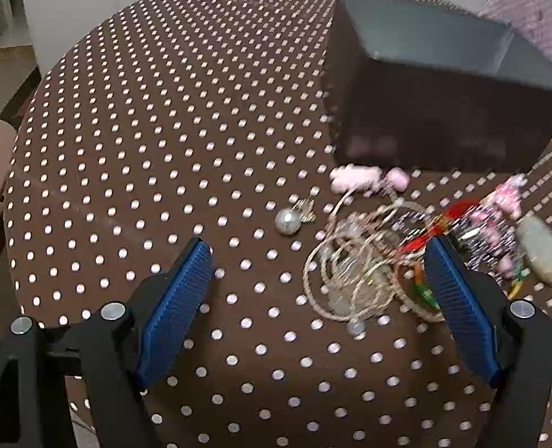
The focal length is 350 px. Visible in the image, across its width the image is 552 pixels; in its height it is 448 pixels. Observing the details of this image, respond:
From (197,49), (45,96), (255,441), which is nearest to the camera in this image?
(255,441)

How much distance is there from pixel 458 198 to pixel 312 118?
98mm

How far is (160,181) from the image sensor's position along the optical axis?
0.541 feet

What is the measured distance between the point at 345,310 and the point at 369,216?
50 millimetres

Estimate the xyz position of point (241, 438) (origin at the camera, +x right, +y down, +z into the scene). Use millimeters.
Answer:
(-14, 76, 106)

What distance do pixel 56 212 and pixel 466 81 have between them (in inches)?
8.12

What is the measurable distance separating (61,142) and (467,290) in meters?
0.209

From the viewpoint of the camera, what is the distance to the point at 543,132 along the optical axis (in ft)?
0.520

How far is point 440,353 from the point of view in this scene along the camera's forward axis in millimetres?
126

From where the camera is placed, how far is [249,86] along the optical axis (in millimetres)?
215

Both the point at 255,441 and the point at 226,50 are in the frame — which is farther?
the point at 226,50

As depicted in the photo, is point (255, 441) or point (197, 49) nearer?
point (255, 441)

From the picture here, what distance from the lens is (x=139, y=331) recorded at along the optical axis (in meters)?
0.078

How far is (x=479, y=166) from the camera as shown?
0.596 feet

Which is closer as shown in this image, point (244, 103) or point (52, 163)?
point (52, 163)

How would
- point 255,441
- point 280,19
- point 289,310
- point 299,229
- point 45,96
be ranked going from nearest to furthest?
1. point 255,441
2. point 289,310
3. point 299,229
4. point 45,96
5. point 280,19

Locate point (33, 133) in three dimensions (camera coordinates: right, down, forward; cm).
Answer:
(-15.4, -4.6, 17.4)

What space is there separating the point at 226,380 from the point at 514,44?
0.796ft

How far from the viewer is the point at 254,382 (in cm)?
11.8

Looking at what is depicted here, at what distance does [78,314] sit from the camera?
4.84 inches

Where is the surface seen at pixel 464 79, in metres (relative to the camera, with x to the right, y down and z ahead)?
(0.086, -0.063, 0.131)

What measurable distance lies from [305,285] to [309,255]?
14 millimetres

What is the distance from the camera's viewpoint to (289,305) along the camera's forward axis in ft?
0.447
